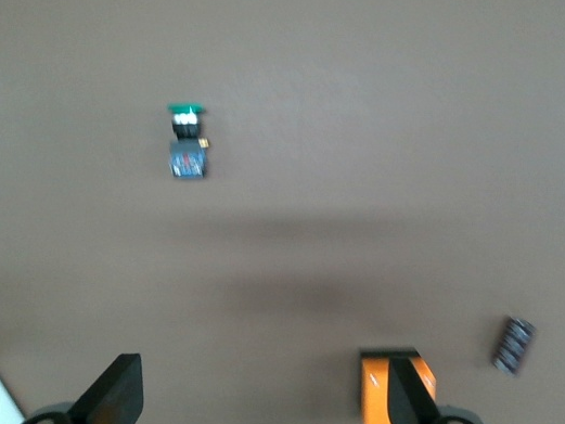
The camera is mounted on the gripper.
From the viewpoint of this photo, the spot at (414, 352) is 499 mm away.
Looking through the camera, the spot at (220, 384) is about 518 mm away.
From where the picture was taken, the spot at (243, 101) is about 474 mm away.
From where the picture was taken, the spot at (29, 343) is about 519 mm away.
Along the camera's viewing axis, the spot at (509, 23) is 451 mm out.
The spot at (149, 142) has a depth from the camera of 484 mm.
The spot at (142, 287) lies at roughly 506 mm from the camera.
